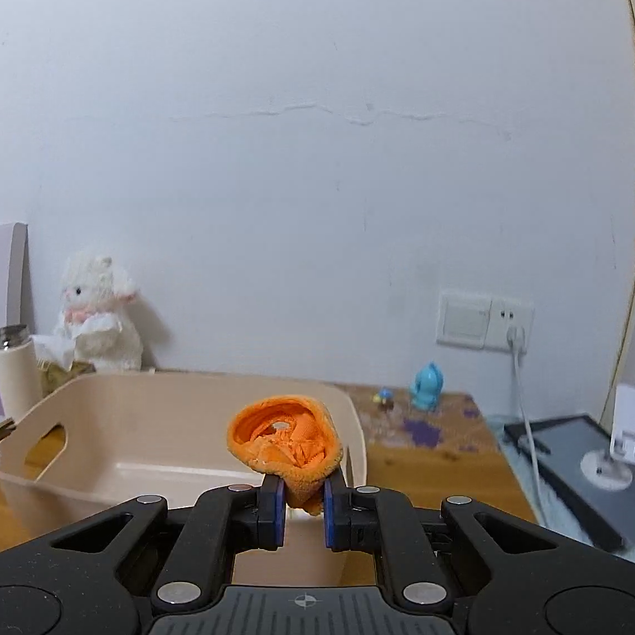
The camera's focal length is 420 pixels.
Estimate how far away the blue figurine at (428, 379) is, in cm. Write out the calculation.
True size ~ 7.8 cm
Endpoints: (419, 409), (434, 362)
Apparent size = sqrt((434 - 419)**2 + (409 - 362)**2) = 49 px
Distance = focal length * true size / apparent size = 420 * 7.8 / 49 = 66.9 cm
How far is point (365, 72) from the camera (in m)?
0.518
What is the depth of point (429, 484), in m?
0.460
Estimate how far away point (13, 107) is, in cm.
54.7
